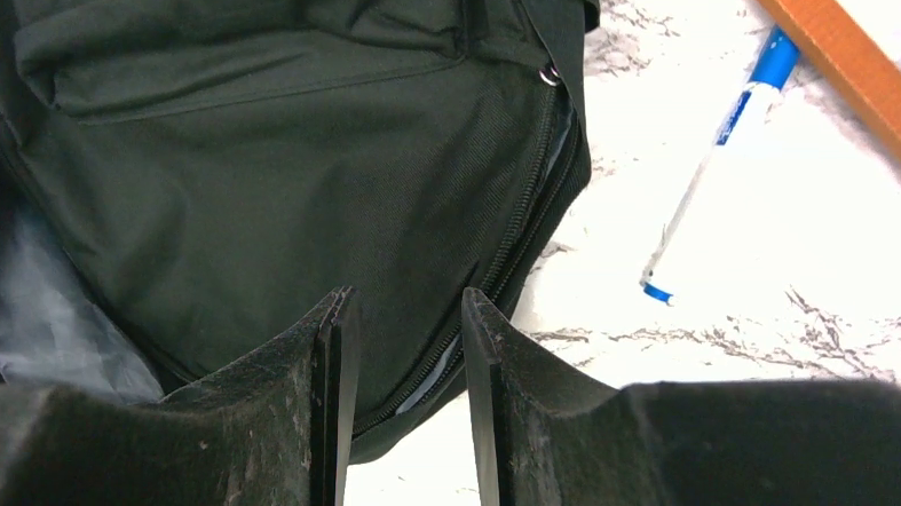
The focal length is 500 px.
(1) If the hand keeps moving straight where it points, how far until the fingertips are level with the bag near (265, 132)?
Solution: Roughly 12.6 cm ahead of the tips.
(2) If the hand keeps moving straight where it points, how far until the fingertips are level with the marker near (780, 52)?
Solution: Roughly 12.8 cm ahead of the tips.
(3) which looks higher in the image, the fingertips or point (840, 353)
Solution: The fingertips are higher in the image.
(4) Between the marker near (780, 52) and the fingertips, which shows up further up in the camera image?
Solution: In the camera image, the marker near (780, 52) appears further up.
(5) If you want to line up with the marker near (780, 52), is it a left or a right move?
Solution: My answer: right.
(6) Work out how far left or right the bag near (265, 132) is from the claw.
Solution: Around 7.9 cm left.
